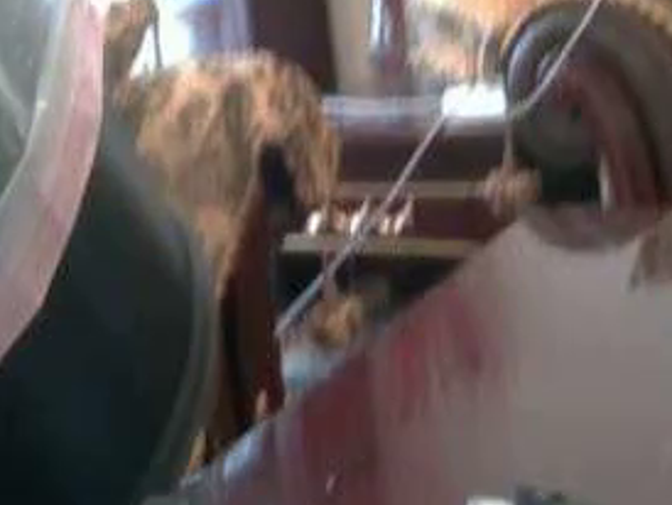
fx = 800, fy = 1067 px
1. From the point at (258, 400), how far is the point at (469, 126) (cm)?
About 61 cm.
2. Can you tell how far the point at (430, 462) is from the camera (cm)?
About 45 cm.
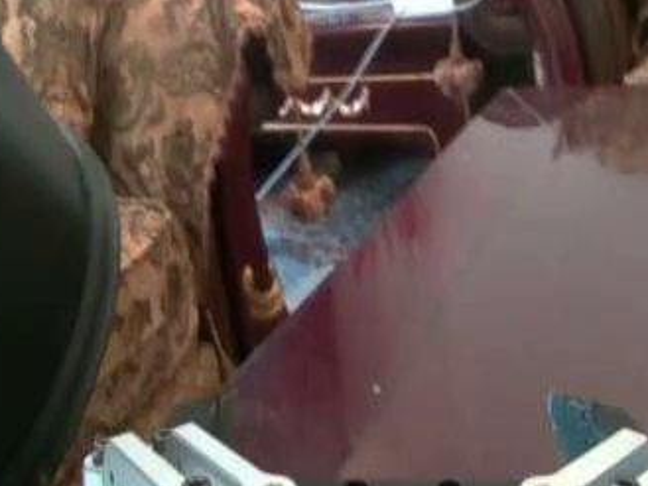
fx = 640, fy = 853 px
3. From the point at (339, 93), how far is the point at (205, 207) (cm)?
About 66 cm.
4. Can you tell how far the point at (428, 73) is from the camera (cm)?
About 131 cm.
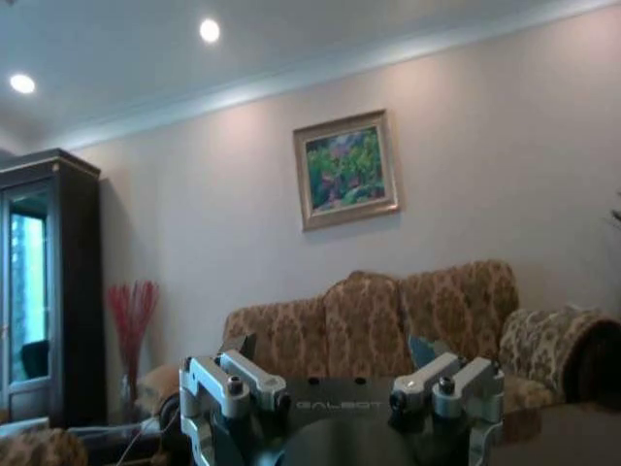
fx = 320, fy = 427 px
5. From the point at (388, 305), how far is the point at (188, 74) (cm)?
About 212 cm.
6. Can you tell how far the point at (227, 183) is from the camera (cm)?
About 267 cm.
